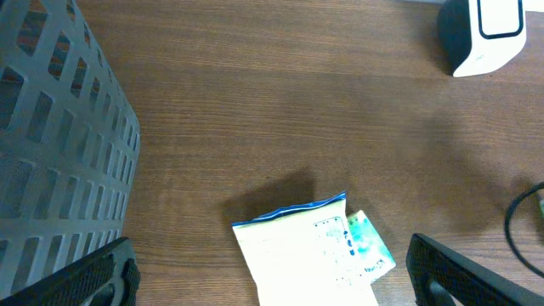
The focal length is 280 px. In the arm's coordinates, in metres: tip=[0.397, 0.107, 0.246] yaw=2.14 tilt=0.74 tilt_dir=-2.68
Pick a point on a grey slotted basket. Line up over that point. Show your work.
Grey slotted basket: at (70, 126)
Going straight down, the gripper lands at: (252, 239)
Gap right in the image ≈ -0.131 m
Gap up in the image ≈ 0.075 m
Image right, in the arm's axes = (cos(yaw), sin(yaw)) = (cos(2.14), sin(2.14)) = (-0.539, 0.842)
Image up, in the arm's axes = (-sin(yaw), cos(yaw)) = (-0.842, -0.539)
Move = gap right × image right + gap up × image up = -0.131 × (-0.539, 0.842) + 0.075 × (-0.842, -0.539) = (0.007, -0.151) m
New position = tip + move = (0.397, 0.107) + (0.007, -0.151) = (0.404, -0.044) m
Length of the move = √(0.007² + (-0.151)²) = 0.151 m
Lined up before moving (within 0.02 m)? 0.151 ≥ 0.02, so no
